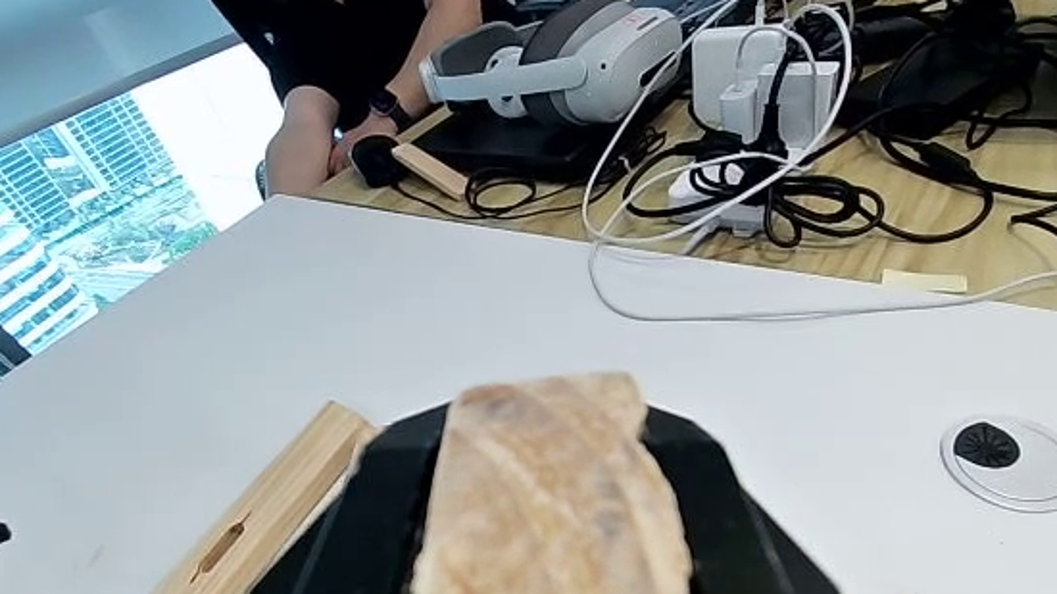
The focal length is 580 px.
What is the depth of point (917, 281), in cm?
33.3
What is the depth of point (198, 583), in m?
0.297
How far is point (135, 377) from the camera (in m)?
0.444
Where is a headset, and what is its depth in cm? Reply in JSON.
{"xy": [577, 66], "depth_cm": 53.1}
